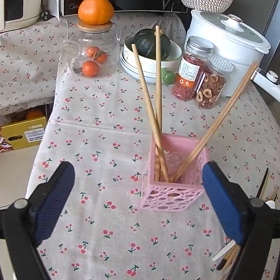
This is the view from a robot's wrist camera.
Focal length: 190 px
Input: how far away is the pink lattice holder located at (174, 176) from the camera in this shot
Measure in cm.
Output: 25.4 centimeters
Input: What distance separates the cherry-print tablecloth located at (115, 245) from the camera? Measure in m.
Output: 0.238 meters
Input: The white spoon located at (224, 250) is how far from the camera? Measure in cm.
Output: 24.0 centimeters
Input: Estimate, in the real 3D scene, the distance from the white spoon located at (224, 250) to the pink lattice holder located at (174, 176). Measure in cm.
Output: 15.2 centimeters
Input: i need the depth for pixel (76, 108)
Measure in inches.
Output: 14.6 inches
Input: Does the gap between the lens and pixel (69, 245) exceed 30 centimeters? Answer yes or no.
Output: No
